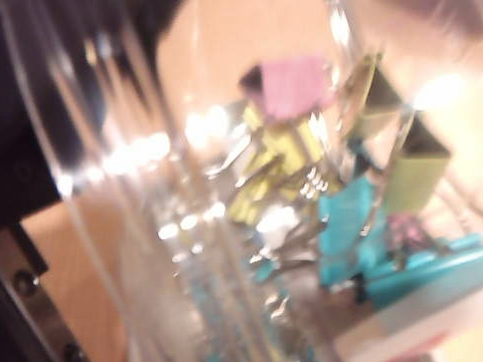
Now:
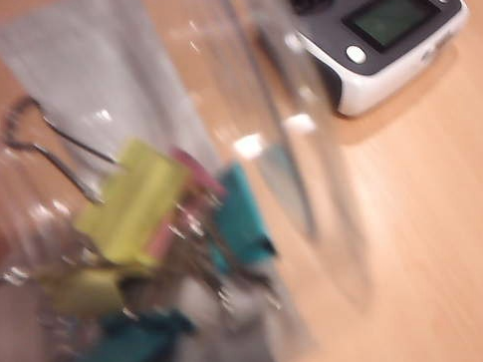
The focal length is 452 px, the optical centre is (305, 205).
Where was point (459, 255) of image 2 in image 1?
out of view
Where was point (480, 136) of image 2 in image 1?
out of view
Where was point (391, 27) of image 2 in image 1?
out of view
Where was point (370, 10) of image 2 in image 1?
out of view
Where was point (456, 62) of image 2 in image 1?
out of view
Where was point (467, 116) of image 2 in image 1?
out of view
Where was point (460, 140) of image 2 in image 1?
out of view
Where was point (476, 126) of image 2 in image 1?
out of view
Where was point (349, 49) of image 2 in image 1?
out of view
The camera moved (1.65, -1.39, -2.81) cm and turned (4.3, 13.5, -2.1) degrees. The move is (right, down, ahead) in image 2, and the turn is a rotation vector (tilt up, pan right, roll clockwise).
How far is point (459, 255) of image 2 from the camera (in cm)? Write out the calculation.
Match in image 1: out of view, so can't triangulate
Depth by eye: about 29.6 cm
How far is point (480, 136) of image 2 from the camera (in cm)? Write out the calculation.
Match in image 1: out of view, so can't triangulate
Depth by eye: about 36.1 cm
